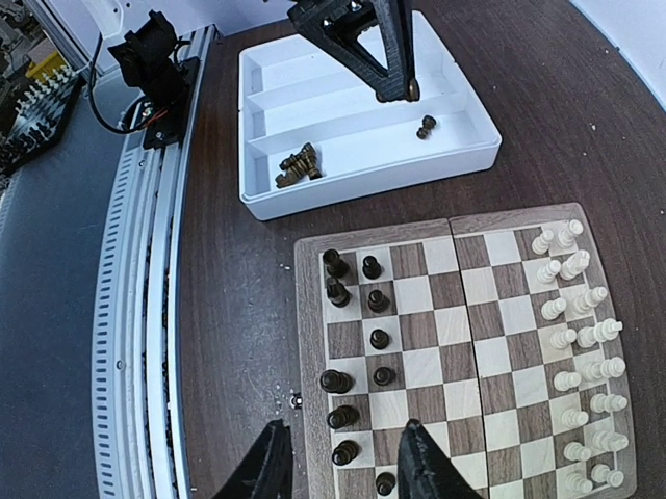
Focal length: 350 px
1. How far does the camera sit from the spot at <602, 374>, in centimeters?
21.6 centimeters.
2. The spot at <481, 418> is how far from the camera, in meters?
0.239 meters.
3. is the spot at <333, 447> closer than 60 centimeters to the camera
Yes.
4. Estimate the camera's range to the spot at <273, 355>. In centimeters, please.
31.3 centimeters.
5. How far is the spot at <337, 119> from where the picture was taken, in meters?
0.370 meters.
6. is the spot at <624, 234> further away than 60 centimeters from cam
No.
